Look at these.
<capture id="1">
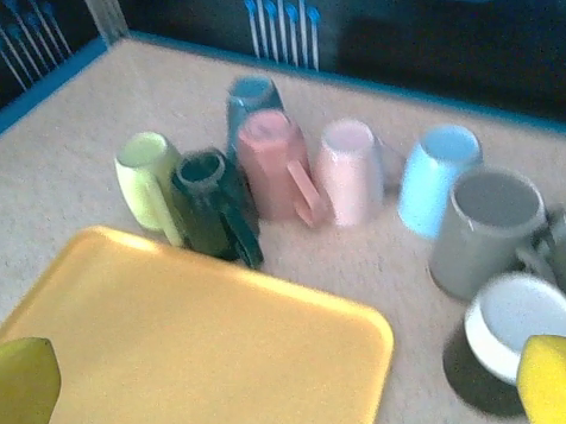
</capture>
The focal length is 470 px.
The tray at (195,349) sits 452 mm from the camera.
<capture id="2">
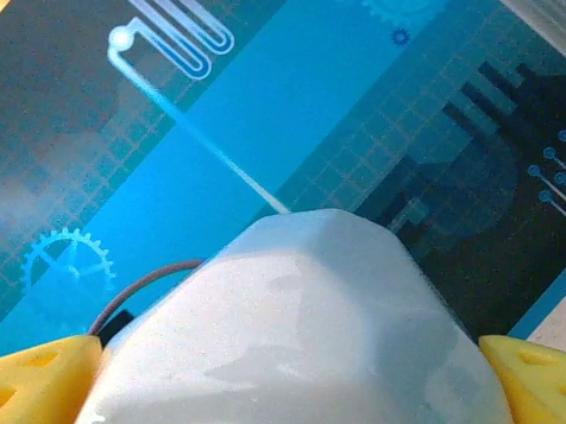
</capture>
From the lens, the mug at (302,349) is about 61 mm away.
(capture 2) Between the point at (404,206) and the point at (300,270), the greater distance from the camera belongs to the point at (404,206).
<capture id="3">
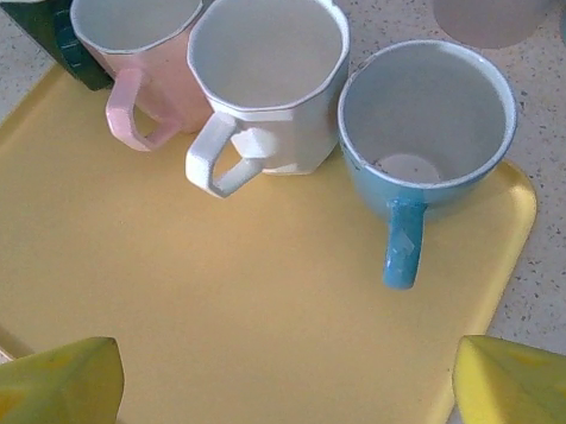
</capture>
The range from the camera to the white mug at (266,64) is 269 mm.
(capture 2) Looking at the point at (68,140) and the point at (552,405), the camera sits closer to the point at (552,405).
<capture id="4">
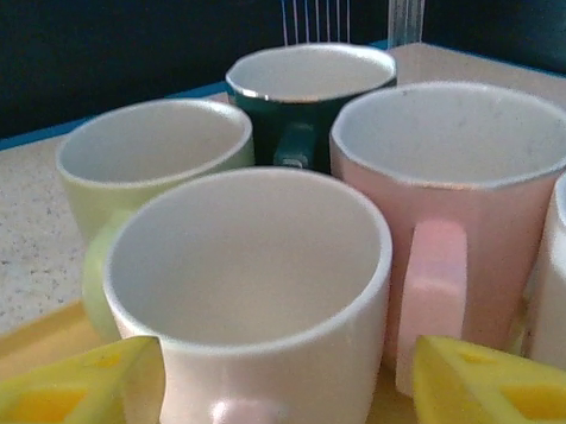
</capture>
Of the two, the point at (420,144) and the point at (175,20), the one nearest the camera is the point at (420,144).
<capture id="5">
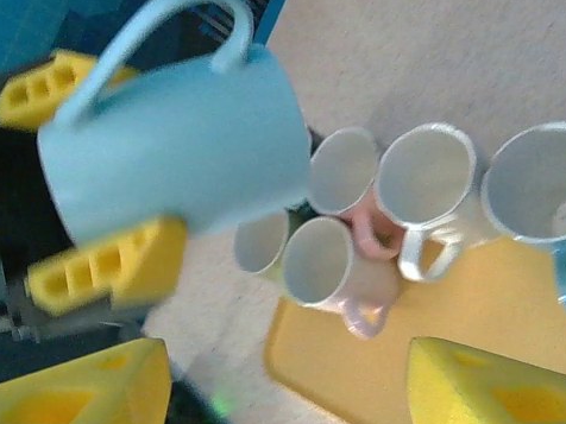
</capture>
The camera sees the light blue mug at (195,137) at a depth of 185 mm.
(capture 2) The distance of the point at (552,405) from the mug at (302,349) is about 39 mm.
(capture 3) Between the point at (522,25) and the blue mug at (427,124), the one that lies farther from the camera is the point at (522,25).
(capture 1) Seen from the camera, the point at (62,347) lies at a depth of 468 mm.
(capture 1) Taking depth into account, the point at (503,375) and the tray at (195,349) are 268 mm apart.
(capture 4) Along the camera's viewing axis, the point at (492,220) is 133 mm out.
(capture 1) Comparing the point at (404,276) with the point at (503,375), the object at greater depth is the point at (404,276).
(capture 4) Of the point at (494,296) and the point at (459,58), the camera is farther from the point at (459,58).
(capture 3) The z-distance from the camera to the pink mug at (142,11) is 279 mm.
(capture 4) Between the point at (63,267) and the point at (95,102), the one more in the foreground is the point at (63,267).
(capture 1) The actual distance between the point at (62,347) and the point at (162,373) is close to 112 mm.
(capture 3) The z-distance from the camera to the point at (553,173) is 308 mm.
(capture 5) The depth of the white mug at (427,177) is 386 mm.
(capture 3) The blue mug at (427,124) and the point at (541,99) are 118 mm apart.
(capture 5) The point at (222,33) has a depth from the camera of 828 mm.
